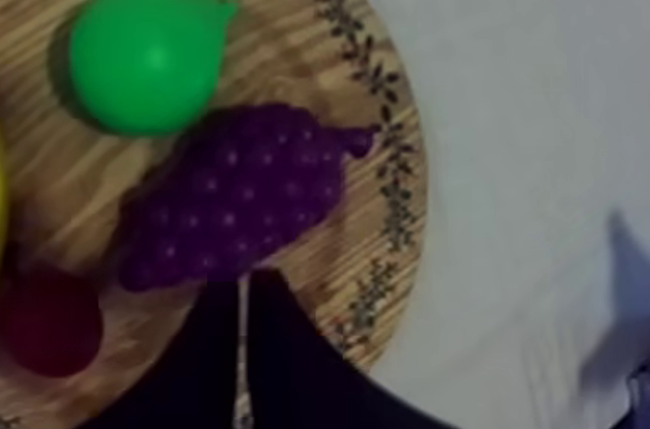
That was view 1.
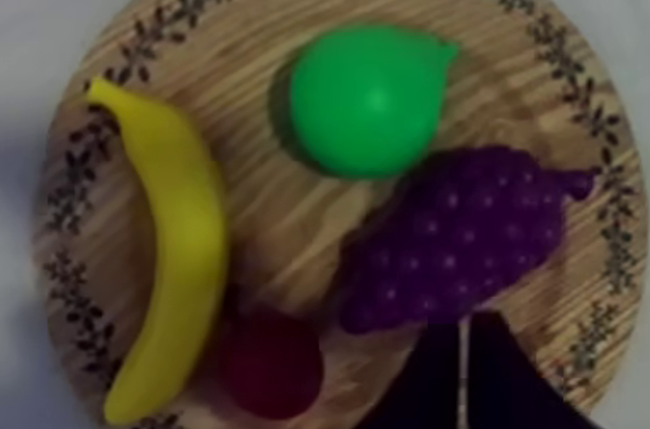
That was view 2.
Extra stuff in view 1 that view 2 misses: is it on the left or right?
Right.
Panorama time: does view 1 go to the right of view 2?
Yes.
